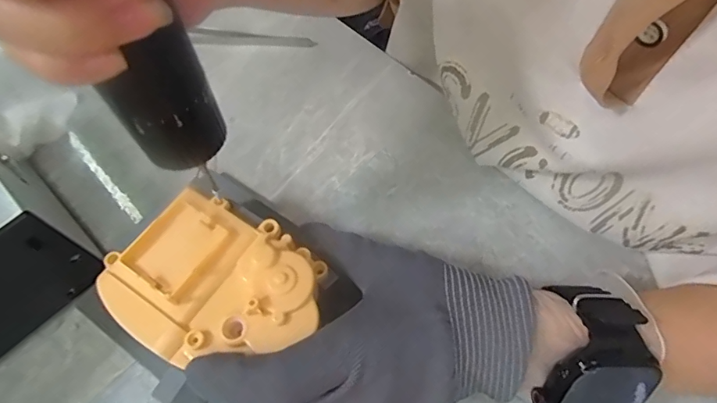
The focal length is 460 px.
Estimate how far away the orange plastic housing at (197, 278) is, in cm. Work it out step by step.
Edge pixels: (162, 211), (309, 336)
True size ≈ 8.7 cm
Apparent size = √((309 - 162)² + (336 - 211)²) = 193 px
Depth = focal length × true size / apparent size = 460 × 8.7 / 193 = 20.7 cm
